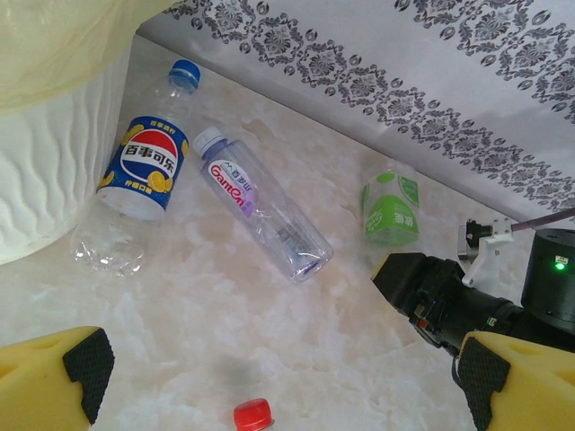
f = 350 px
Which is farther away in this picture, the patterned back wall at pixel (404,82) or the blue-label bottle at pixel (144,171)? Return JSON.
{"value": "patterned back wall"}
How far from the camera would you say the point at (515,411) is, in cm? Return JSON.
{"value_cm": 7.3}
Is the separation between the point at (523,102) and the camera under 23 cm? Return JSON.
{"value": false}
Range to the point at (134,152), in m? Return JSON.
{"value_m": 0.299}
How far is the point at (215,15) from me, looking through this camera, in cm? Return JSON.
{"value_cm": 38.9}
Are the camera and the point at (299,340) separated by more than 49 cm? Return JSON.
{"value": false}
